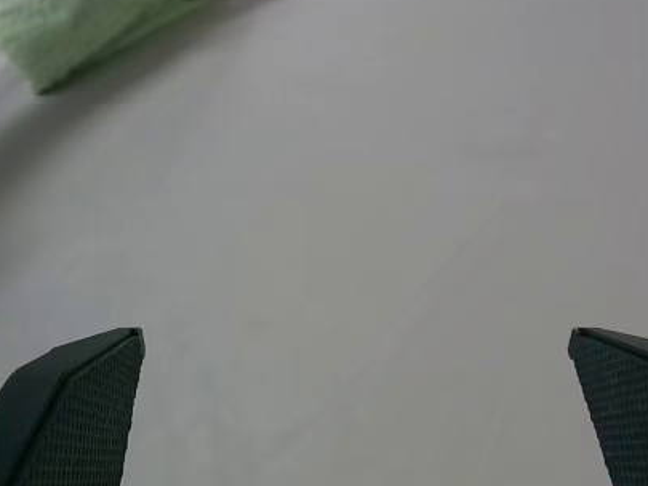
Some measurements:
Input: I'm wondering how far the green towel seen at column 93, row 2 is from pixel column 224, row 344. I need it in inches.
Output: I get 12.3 in.
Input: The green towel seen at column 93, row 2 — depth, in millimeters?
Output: I'd say 426 mm.
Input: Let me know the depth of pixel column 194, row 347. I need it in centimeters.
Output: Somewhere near 21.8 cm.
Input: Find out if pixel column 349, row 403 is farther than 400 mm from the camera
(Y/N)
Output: N.
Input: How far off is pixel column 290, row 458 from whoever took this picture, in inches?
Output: It's about 7.1 in away.
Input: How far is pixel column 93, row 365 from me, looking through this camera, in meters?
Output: Roughly 0.079 m.
